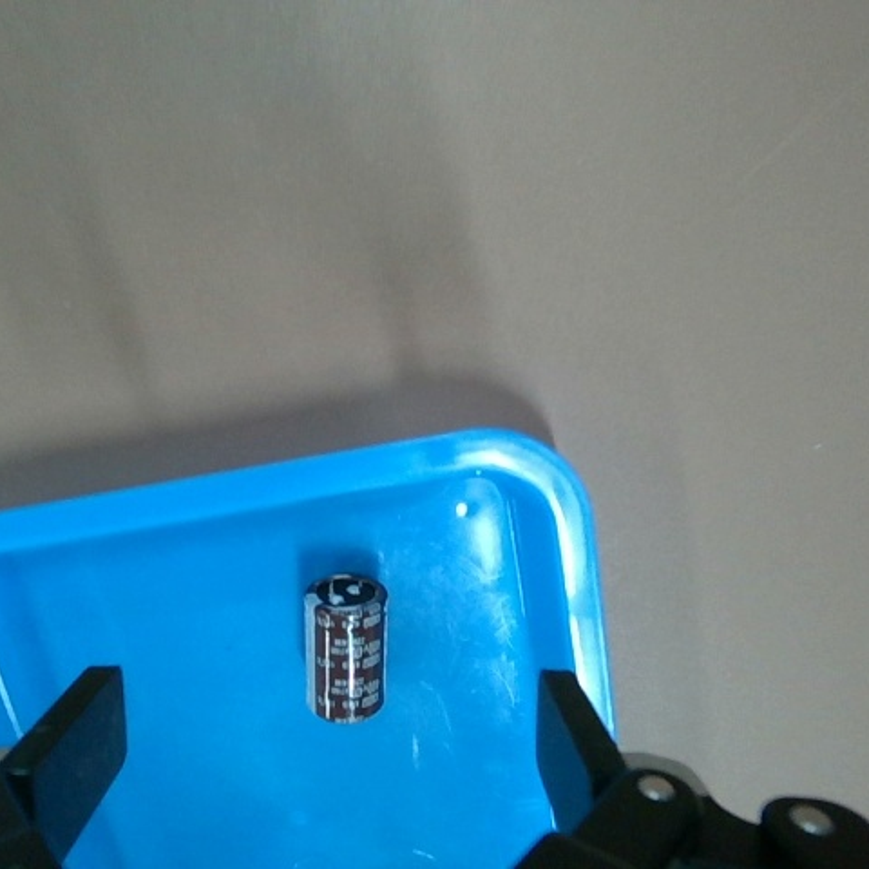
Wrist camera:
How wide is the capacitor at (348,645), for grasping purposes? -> 3 centimeters
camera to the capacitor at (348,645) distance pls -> 25 centimeters
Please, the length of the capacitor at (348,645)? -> 5 centimeters
